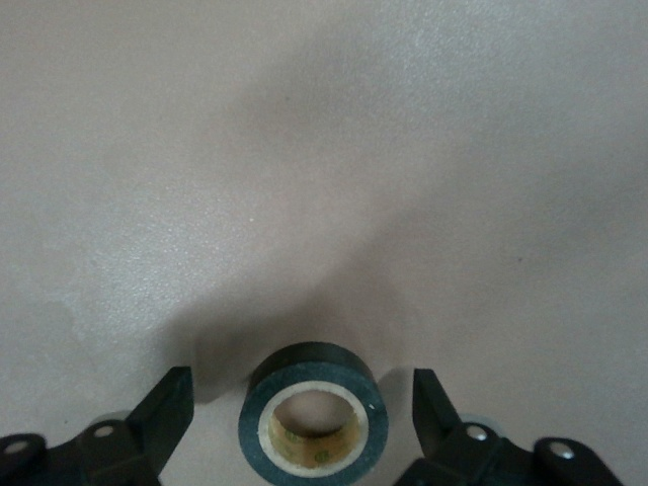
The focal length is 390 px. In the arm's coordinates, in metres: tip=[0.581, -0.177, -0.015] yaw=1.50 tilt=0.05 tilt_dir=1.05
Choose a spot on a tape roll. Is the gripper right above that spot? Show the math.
Tape roll: pixel (336, 458)
Going straight down, the gripper lands at: (302, 395)
Gap right in the picture ~ 0.013 m
Gap up in the picture ~ -0.014 m
Picture right, in the arm's axes = (cos(yaw), sin(yaw)) = (cos(1.50), sin(1.50)) = (0.071, 0.997)
Picture up, in the arm's axes = (-sin(yaw), cos(yaw)) = (-0.997, 0.071)
Move = gap right * picture right + gap up * picture up = 0.013 * (0.071, 0.997) + (-0.014) * (-0.997, 0.071) = (0.015, 0.012) m
Goal = tip + move = (0.581, -0.177) + (0.015, 0.012) = (0.596, -0.165) m
Distance to move = sqrt(0.015**2 + 0.012**2) = 0.019 m
Lined up (within 0.02 m)? 0.019 < 0.02, so yes
